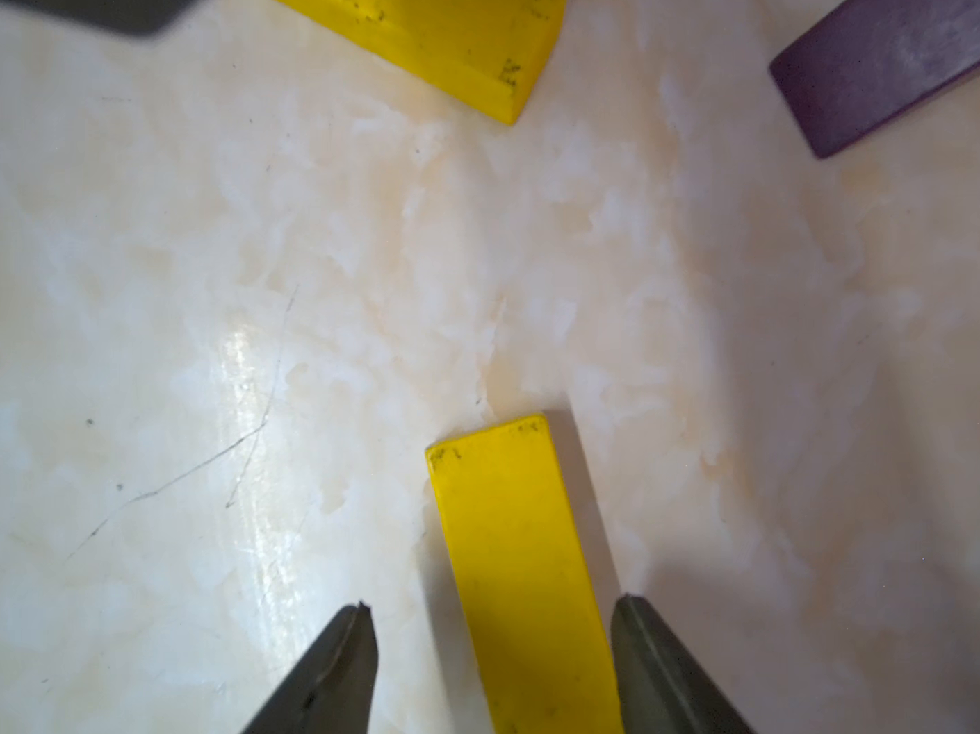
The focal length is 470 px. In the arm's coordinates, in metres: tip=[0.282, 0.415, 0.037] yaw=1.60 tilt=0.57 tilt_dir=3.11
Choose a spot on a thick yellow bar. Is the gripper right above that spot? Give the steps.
Thick yellow bar: pixel (517, 557)
Where the gripper would land: (494, 610)
Error right in the picture ≈ 0.005 m
Error up in the picture ≈ 0.011 m
Picture right, in the arm's axes = (cos(yaw), sin(yaw)) = (cos(1.60), sin(1.60)) = (-0.029, 1.000)
Picture up, in the arm's axes = (-sin(yaw), cos(yaw)) = (-1.000, -0.029)
Move = error right × picture right + error up × picture up = 0.005 × (-0.029, 1.000) + 0.011 × (-1.000, -0.029) = (-0.011, 0.005) m
Goal = tip + move = (0.282, 0.415) + (-0.011, 0.005) = (0.271, 0.420) m
Distance to move = √((-0.011)² + 0.005²) = 0.012 m
Lined up (within 0.02 m)? 0.012 < 0.02, so yes
